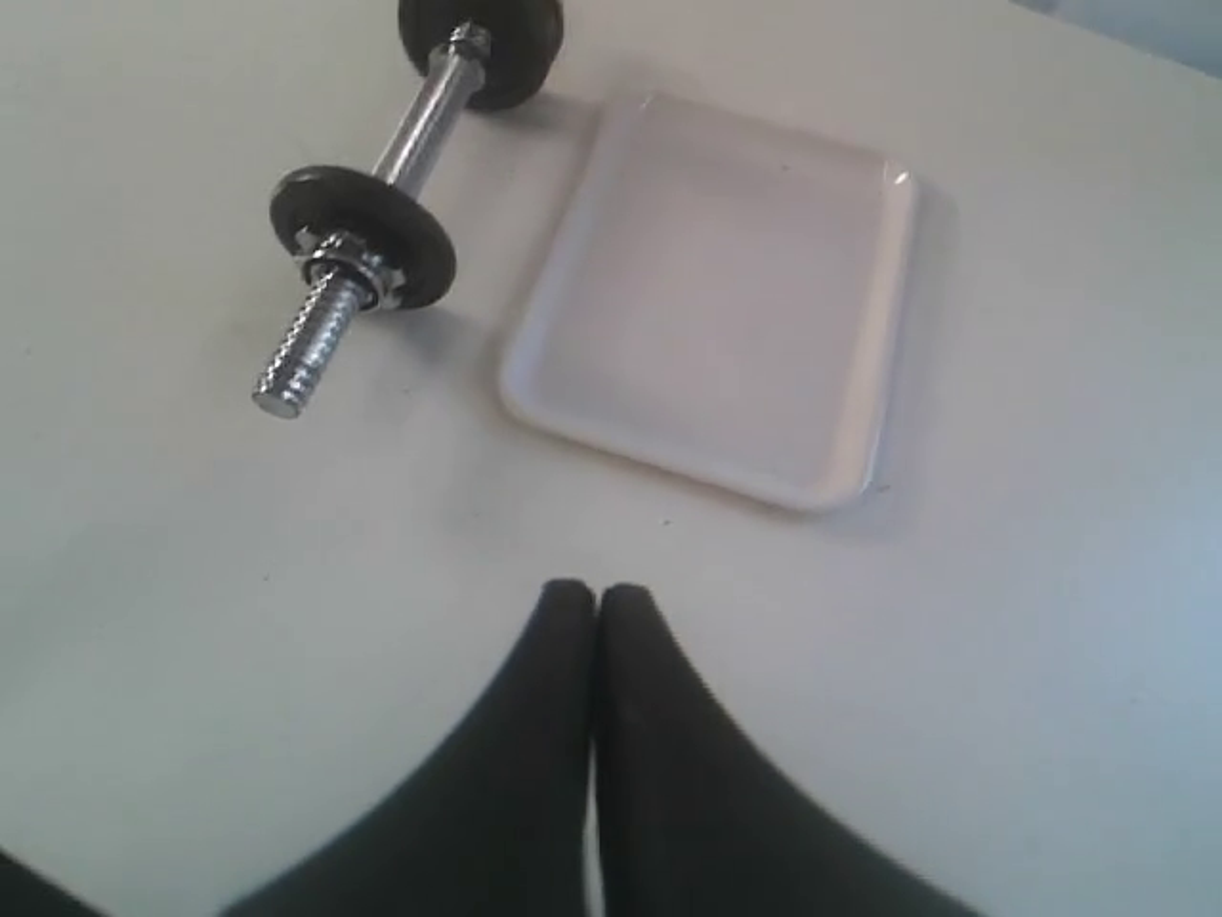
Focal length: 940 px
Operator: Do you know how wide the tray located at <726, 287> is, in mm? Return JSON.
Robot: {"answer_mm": 203}
